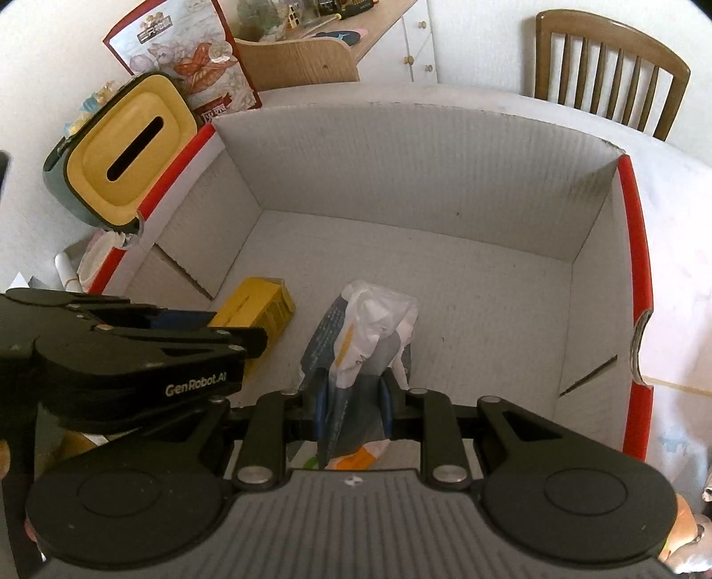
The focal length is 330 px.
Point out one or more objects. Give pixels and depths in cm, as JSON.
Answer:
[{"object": "crumpled plastic-wrapped packet", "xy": [365, 329], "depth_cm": 12.2}]

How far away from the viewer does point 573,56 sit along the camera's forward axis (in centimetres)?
53.8

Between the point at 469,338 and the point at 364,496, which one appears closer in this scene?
the point at 364,496

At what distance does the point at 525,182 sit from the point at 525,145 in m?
0.027

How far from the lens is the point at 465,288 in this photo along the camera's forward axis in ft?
0.718

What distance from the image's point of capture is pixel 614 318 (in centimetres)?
11.1

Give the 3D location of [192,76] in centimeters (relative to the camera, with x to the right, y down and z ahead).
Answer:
(-20.7, -28.5, 32.4)

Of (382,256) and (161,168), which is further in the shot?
(161,168)

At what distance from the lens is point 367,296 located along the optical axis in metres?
0.131

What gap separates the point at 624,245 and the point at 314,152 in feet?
0.642

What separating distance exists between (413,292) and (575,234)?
0.398 ft

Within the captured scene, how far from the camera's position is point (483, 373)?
0.625 ft

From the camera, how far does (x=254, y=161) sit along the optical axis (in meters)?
0.237

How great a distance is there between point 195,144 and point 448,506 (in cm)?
25.2

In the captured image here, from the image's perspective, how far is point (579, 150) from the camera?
13.4cm

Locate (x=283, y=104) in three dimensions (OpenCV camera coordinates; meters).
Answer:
(-0.094, -0.265, 0.399)

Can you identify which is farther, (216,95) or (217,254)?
(216,95)

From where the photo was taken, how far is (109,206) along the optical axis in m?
0.292
